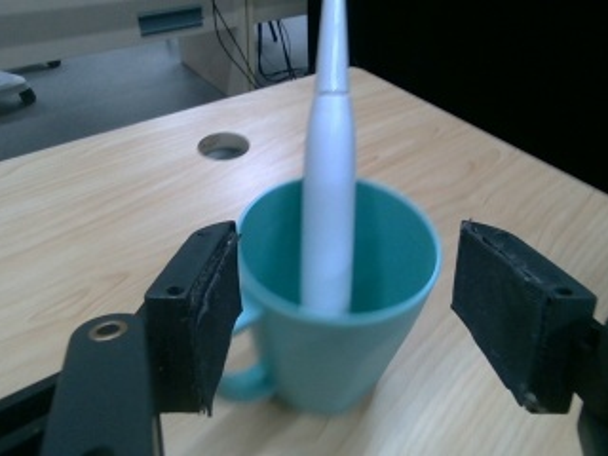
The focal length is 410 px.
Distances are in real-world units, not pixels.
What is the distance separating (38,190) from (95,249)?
0.093 meters

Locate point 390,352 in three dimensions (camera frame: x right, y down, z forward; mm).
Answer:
(36, 53, 174)

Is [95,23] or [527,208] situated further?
[95,23]

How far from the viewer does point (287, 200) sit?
197mm

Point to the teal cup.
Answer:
(339, 314)

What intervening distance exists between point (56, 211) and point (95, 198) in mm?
30

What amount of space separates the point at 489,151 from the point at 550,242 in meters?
0.128

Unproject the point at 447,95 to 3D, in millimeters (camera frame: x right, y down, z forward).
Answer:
(350, -323, 1005)

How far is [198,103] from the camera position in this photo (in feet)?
5.188

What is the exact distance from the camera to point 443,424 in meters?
0.216

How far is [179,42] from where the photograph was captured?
5.923 ft

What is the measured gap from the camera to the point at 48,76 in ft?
5.494

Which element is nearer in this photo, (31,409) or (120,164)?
(31,409)

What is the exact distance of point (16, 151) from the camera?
1.297 metres

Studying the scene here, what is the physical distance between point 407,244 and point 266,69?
64.58 inches

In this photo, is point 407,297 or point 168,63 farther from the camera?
point 168,63

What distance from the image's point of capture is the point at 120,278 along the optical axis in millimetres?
274

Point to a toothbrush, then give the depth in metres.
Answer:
(329, 208), 0.176 metres

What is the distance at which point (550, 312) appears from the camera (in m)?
0.068
